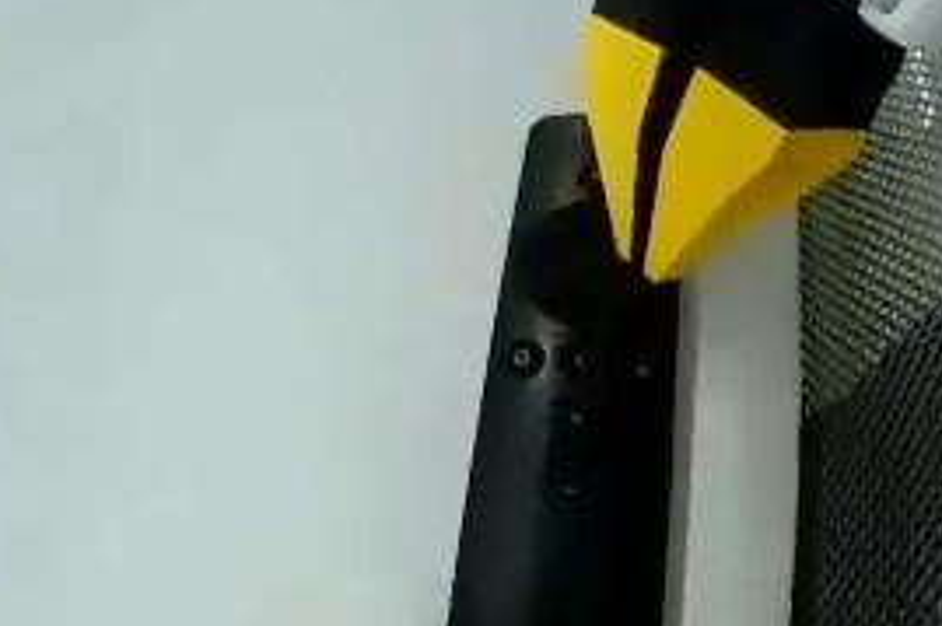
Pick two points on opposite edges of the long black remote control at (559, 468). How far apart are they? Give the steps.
True size ≈ 3.9 cm
Edges: (474, 458), (669, 481)
Size in pixels = √((669 - 474)² + (481 - 458)²) = 196 px
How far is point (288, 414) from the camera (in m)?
0.151
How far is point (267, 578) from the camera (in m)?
0.133
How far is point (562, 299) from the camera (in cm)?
15.8
